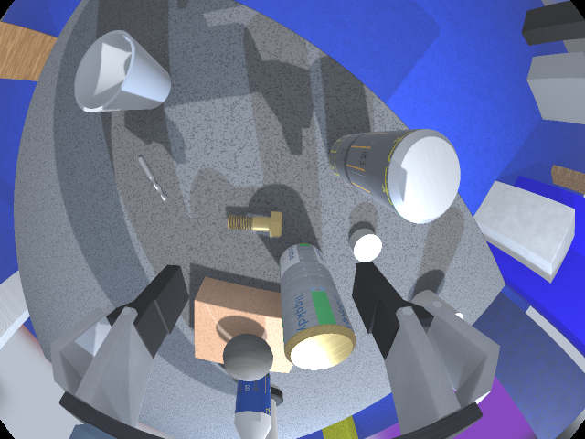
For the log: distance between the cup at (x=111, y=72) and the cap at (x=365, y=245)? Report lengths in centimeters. 32.9
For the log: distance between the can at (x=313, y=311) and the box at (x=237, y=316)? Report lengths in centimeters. 11.8
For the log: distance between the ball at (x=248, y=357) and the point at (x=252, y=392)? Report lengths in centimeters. 14.7
